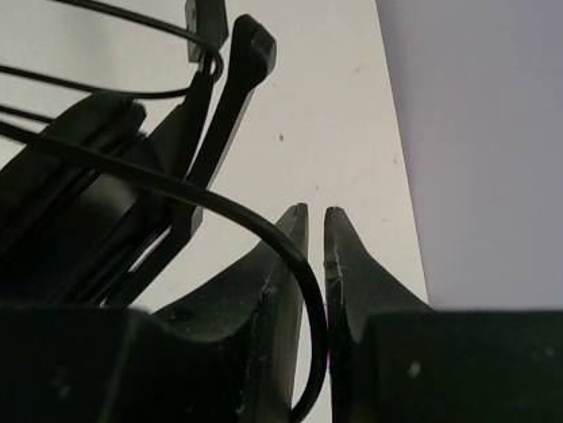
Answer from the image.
[INFO] the earcup at <33, 185> lateral displacement: 8.3 centimeters to the left
[INFO] tool tip to the earcup at <33, 185> along axis: 0.9 centimeters
